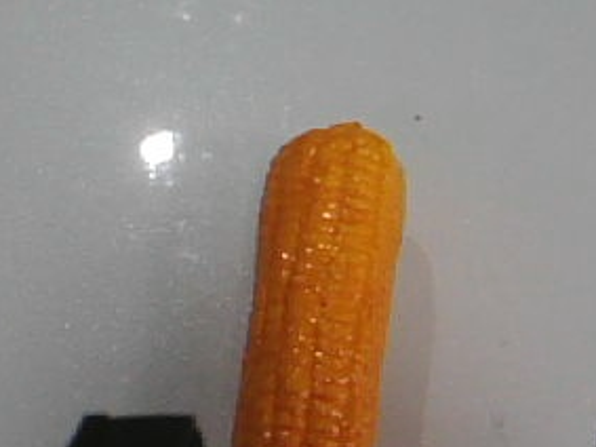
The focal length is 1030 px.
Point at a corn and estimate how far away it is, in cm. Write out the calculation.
Position in the image: (331, 218)
Endpoints: (248, 349), (381, 365)
Size in pixels = √((381 − 248)² + (365 − 349)²) = 134 px
Physical size ≈ 3.8 cm
Distance = focal length × physical size / size in pixels = 1030 × 3.8 / 134 = 29.2 cm
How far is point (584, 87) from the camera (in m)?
0.373
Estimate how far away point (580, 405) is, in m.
0.319
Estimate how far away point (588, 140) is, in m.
0.363
